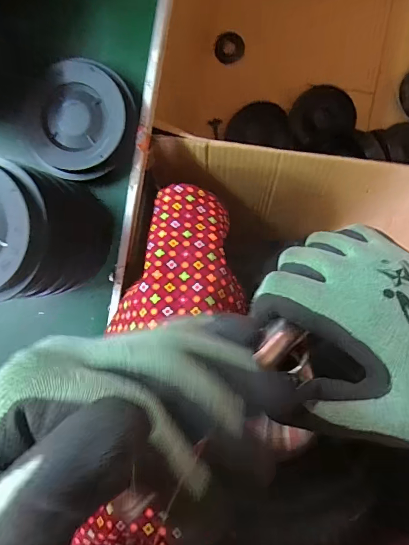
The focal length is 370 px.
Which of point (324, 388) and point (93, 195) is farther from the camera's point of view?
point (93, 195)

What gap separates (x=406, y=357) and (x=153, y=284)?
199 millimetres

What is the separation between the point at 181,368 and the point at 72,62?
14.51 inches

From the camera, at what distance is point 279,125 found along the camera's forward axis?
72.2 centimetres

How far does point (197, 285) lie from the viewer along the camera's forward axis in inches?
12.05

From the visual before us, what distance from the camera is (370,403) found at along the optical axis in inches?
6.57

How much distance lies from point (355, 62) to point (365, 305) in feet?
2.543

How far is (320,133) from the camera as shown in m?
0.709

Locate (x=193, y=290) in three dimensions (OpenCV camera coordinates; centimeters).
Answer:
(-0.9, 1.5, 30.5)

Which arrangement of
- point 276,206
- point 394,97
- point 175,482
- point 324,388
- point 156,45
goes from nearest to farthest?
point 175,482 → point 324,388 → point 156,45 → point 276,206 → point 394,97

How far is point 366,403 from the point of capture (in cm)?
16.7

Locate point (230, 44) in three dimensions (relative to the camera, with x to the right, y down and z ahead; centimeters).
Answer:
(5.4, -46.7, 76.0)

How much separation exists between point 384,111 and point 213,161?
0.495 m

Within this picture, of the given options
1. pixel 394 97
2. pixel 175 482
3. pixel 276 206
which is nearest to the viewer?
pixel 175 482

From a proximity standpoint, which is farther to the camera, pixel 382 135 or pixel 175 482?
pixel 382 135

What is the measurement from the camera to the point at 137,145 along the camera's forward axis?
1.332 ft

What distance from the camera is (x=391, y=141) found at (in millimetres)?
645

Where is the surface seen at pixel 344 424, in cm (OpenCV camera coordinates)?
(6.3, 6.8, 16.6)

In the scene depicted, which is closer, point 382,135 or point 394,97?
point 382,135

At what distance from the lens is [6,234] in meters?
0.300

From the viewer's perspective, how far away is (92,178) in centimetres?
40.1

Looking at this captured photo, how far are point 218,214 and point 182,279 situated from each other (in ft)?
0.282

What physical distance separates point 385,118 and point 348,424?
0.748 meters
